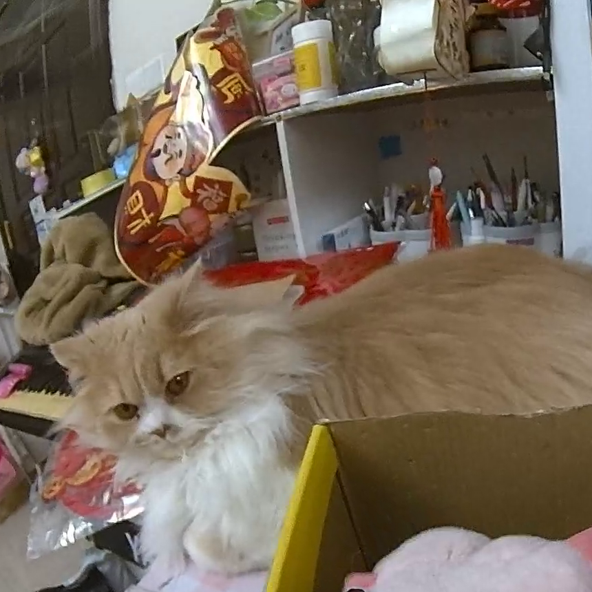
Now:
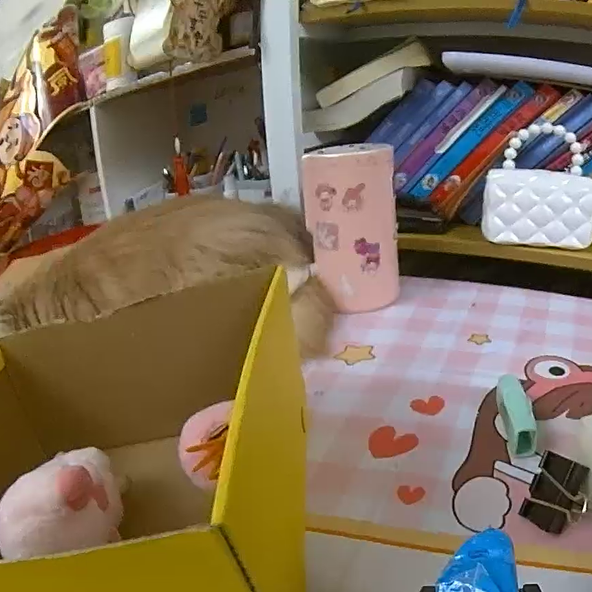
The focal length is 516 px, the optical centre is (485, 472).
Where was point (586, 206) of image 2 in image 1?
out of view
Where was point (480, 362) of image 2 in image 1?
out of view
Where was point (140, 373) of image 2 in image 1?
[587, 495]
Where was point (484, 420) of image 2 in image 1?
out of view
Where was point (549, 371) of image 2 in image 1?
out of view
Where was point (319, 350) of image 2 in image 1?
out of view
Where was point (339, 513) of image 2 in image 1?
out of view
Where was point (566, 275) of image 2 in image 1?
out of view
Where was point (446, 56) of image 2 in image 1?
out of view
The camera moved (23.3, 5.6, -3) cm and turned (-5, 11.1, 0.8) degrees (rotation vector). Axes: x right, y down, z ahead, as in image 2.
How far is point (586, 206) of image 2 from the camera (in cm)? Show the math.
In image 1: out of view, so can't triangulate
Estimated depth ≈ 49.4 cm
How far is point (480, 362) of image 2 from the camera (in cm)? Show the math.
In image 1: out of view, so can't triangulate
Estimated depth ≈ 41.8 cm
